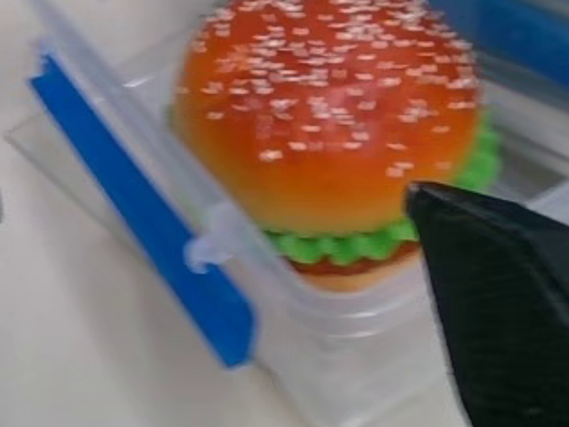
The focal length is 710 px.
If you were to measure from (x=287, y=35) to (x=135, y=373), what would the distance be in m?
0.124

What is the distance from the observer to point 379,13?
214 mm

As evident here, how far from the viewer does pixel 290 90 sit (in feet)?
0.646

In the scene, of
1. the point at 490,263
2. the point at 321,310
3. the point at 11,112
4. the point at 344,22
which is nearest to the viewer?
the point at 490,263

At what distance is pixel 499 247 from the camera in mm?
81

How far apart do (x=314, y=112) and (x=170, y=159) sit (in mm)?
41

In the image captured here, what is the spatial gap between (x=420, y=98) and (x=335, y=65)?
24 millimetres

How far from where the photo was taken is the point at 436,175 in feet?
0.664

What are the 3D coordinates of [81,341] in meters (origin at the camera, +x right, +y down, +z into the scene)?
(-0.073, 0.046, 0.253)

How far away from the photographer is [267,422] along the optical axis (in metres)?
0.231

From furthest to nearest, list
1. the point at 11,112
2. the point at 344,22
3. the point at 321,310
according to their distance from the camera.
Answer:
1. the point at 11,112
2. the point at 344,22
3. the point at 321,310

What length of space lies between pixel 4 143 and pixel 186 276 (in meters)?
0.180

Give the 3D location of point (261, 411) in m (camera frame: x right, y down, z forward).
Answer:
(-0.008, 0.063, 0.234)

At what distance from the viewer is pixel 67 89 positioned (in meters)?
0.249

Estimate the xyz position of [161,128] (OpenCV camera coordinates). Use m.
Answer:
(-0.036, -0.025, 0.203)

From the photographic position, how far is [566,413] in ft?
0.231

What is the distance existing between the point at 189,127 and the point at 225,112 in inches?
0.62

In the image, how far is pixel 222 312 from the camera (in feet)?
0.645

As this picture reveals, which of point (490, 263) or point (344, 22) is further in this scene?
point (344, 22)

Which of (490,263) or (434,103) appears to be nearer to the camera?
(490,263)

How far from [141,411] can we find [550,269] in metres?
0.186

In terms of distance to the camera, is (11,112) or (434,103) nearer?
(434,103)

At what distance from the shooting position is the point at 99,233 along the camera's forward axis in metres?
0.289
